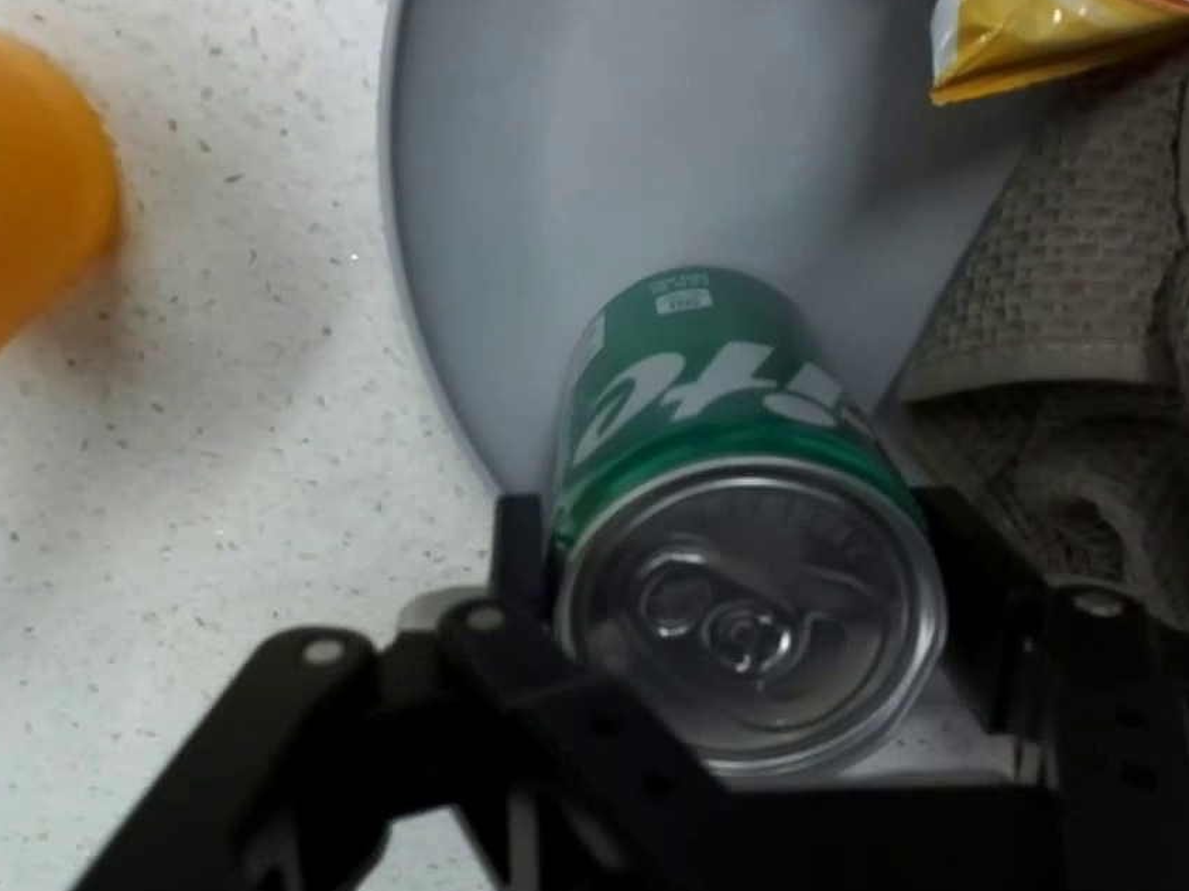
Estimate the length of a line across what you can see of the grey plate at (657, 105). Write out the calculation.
True span ≈ 12.7 cm
Edge pixels: (389, 215), (982, 215)
Apparent span = 982 − 389 = 593 px
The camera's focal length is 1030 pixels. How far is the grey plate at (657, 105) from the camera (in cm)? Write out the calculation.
Distance from the camera = focal length × true span ÷ apparent span = 1030 × 12.7 ÷ 593 = 22.1 cm
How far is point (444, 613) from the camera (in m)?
0.125
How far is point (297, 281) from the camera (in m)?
0.233
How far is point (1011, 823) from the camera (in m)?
0.088
